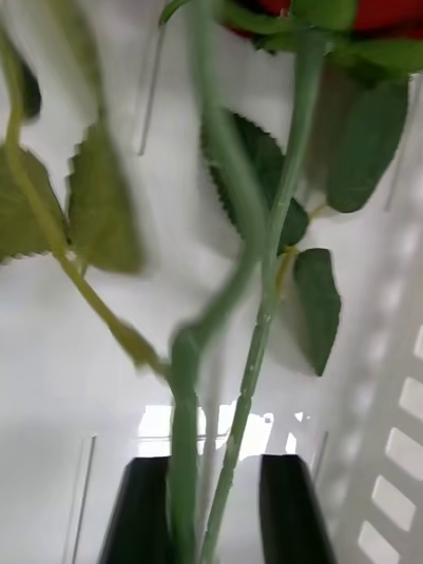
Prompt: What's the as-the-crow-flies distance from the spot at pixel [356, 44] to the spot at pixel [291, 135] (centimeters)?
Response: Best guess: 3.7 centimeters.

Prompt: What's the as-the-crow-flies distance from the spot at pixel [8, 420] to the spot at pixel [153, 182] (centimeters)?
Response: Best guess: 9.7 centimeters.

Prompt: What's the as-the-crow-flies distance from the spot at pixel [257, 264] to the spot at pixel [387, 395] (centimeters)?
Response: Best guess: 9.3 centimeters.

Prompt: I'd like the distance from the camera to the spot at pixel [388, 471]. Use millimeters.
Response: Approximately 188 millimeters.

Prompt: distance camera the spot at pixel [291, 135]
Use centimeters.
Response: Roughly 15.7 centimeters from the viewpoint.

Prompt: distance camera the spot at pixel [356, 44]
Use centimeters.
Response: Roughly 14.1 centimeters from the viewpoint.

